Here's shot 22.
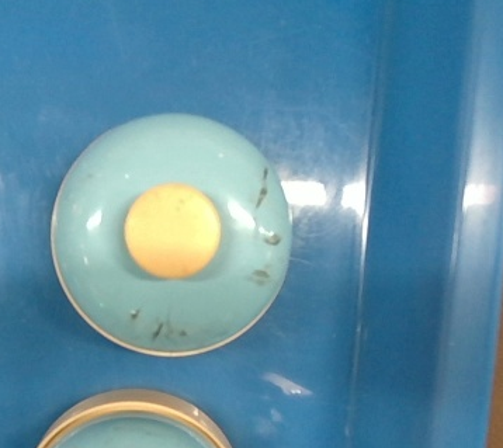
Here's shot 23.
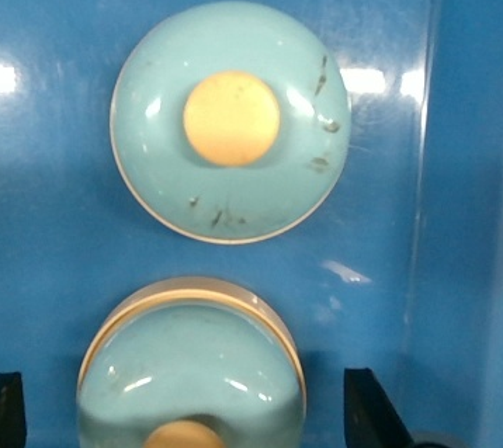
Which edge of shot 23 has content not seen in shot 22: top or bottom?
Bottom.
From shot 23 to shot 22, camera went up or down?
Up.
